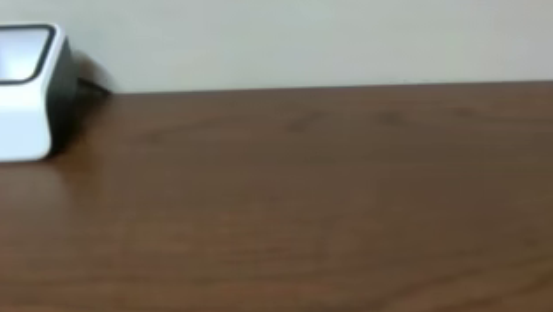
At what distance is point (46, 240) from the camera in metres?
0.405

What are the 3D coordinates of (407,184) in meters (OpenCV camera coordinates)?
(0.103, 0.022, 0.440)

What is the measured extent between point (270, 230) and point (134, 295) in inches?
3.95

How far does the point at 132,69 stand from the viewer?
617mm

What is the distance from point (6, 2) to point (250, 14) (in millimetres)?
239

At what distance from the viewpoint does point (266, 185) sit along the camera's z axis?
1.473ft

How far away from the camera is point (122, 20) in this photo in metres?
0.592

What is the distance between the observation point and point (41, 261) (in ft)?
1.267

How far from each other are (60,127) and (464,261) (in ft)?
1.183

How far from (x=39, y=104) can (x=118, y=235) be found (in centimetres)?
14.3

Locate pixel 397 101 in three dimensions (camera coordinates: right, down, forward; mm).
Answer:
(123, -55, 571)

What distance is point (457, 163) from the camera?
18.22 inches

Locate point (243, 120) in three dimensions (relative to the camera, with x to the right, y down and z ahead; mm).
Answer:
(-29, -33, 551)

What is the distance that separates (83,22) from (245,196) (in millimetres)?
283

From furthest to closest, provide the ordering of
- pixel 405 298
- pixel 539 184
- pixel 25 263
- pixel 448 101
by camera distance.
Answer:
pixel 448 101, pixel 539 184, pixel 25 263, pixel 405 298

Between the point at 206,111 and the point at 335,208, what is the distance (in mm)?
206

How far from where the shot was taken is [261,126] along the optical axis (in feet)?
1.765

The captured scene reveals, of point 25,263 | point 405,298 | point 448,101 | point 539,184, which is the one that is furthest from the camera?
point 448,101

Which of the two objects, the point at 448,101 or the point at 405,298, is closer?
the point at 405,298

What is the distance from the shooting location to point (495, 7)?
1.889ft

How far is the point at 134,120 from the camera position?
563 millimetres

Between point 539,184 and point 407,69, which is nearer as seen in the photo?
point 539,184

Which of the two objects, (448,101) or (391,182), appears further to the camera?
(448,101)
